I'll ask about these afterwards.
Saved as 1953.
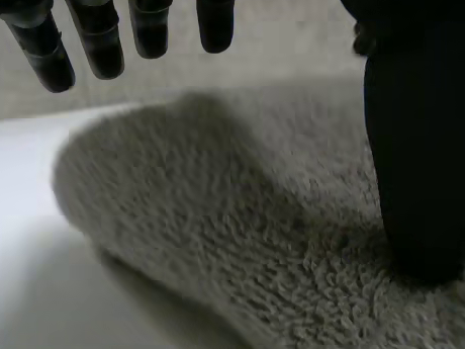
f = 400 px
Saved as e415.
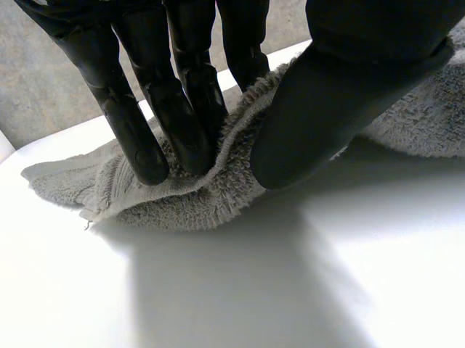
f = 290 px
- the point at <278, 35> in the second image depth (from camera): 67.1 centimeters
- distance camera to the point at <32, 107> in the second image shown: 59.6 centimeters
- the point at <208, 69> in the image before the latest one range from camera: 72.7 centimeters
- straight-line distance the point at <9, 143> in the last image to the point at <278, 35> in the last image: 63.9 centimeters
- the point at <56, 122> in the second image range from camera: 62.0 centimeters
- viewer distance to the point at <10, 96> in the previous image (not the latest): 59.1 centimeters
